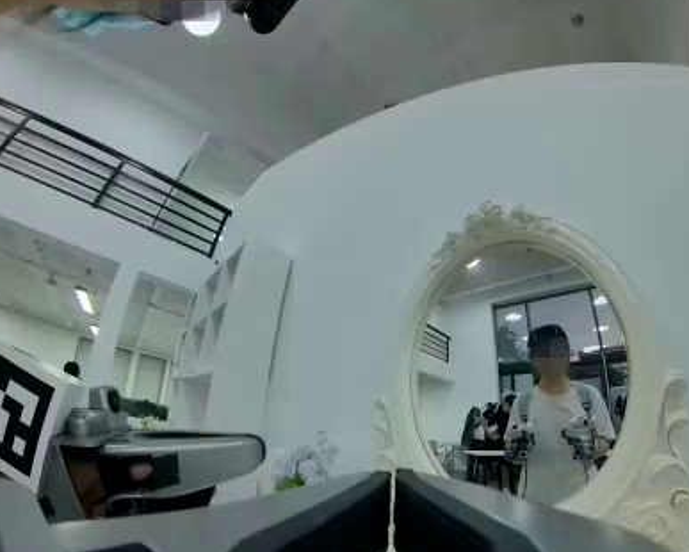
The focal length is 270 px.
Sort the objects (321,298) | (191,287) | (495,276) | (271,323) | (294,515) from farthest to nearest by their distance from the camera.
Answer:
(191,287) → (271,323) → (321,298) → (495,276) → (294,515)

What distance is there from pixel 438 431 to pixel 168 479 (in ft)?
1.76

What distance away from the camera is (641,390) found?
229mm

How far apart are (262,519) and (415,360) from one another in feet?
1.95

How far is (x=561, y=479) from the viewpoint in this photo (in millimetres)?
266

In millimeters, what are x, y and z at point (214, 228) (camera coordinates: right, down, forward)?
(-1643, -631, 3445)

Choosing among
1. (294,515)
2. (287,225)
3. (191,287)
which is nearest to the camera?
(294,515)

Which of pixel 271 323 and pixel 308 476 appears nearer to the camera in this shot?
pixel 308 476

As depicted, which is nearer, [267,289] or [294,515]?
[294,515]

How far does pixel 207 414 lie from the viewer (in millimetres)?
918

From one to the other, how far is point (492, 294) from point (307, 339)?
676 millimetres

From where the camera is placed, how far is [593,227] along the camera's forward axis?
404 mm

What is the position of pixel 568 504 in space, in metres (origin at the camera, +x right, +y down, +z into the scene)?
(0.338, 0.342, 0.223)

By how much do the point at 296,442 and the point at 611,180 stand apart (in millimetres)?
1150

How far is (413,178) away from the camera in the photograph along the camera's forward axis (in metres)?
0.90

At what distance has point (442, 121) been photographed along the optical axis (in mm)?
955

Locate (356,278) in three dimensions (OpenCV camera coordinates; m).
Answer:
(0.040, 0.008, 0.900)

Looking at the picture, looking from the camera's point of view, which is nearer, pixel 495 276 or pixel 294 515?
pixel 294 515

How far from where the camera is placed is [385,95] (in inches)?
144.43

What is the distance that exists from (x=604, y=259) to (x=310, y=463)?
28.25 inches

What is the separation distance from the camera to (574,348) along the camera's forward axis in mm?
371

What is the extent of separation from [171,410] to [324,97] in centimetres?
410.7

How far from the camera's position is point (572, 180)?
0.48m
